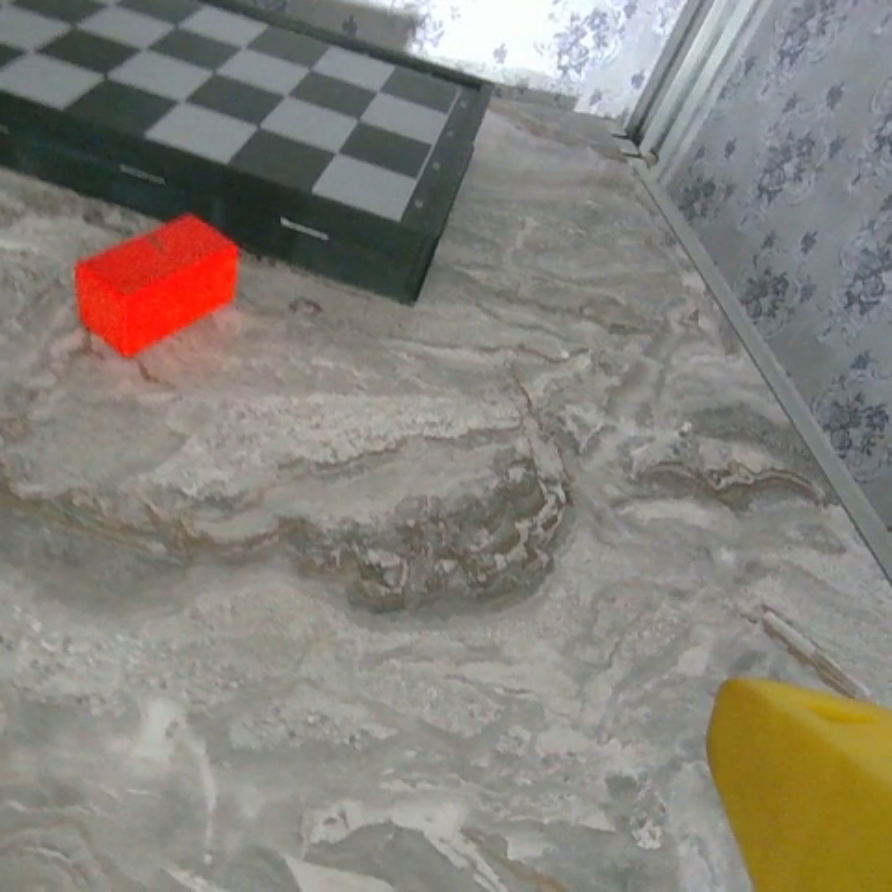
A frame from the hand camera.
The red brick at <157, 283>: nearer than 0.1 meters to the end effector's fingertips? no
